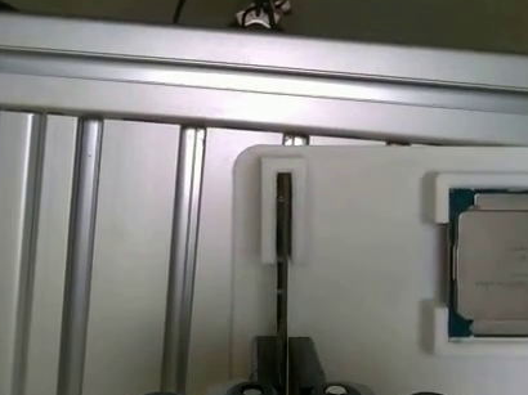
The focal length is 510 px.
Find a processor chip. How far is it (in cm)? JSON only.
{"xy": [514, 256], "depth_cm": 17.4}
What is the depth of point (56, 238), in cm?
19.3
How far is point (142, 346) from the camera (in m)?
0.193
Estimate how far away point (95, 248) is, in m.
0.193
